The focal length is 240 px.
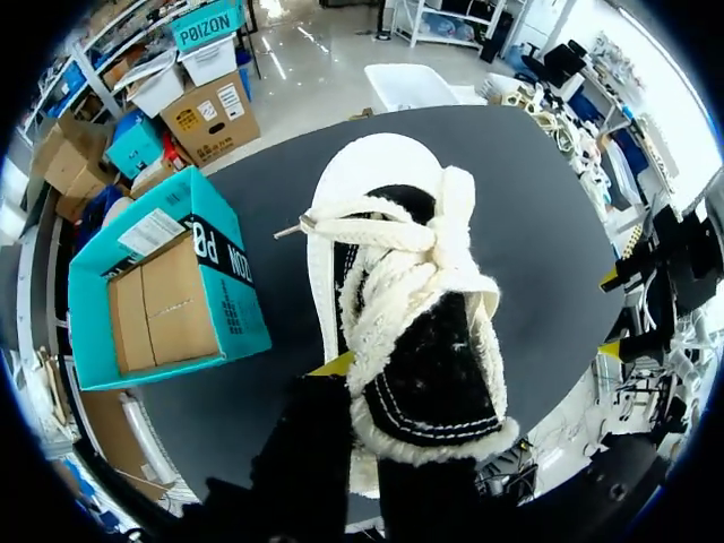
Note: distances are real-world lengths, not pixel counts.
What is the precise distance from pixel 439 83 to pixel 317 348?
40.71 inches

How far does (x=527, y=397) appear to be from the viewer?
0.30 m

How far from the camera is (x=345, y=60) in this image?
5.442 ft

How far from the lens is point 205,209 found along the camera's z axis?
22.5cm

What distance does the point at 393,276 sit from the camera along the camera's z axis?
79mm

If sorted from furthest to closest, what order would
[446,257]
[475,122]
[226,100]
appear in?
[226,100]
[475,122]
[446,257]

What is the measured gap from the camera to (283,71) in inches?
62.57

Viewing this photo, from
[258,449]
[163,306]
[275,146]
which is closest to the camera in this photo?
[258,449]

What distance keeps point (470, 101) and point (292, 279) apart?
1.35 metres

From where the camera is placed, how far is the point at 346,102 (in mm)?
1456

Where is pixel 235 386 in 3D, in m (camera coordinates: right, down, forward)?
(-0.190, 0.178, 0.284)

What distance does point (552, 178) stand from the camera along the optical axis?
0.43 meters

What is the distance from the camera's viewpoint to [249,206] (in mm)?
360

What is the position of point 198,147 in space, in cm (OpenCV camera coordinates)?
(-103.8, -74.4, 109.5)

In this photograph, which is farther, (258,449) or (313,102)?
(313,102)

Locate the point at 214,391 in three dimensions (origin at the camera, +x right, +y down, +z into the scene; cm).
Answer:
(-23.1, 19.4, 27.7)

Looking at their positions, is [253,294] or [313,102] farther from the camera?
[313,102]

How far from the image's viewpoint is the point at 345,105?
1443 mm

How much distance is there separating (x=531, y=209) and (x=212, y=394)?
669 millimetres

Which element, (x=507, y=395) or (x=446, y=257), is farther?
(x=507, y=395)

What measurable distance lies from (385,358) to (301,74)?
2.37 m

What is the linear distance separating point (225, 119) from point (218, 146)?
213mm

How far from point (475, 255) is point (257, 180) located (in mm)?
394
